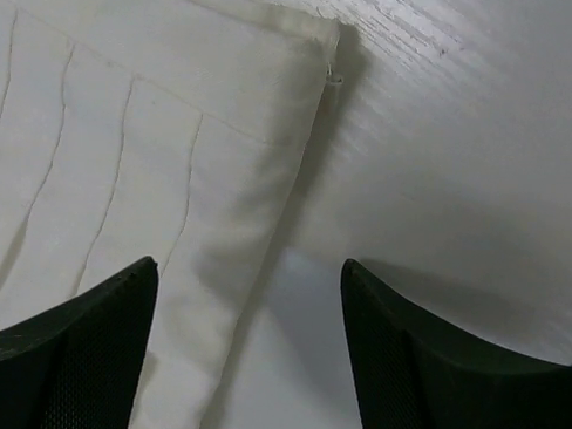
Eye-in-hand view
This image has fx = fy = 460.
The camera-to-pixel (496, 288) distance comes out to 13.0 centimetres.
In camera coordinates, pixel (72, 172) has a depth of 19.9 centimetres.
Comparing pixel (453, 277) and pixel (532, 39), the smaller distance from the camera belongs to pixel (532, 39).
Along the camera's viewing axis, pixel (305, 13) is 13.4 centimetres out.
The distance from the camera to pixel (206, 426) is 20.3 centimetres.
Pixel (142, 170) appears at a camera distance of 17.9 centimetres.
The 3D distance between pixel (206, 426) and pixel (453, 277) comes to 13.1 centimetres.
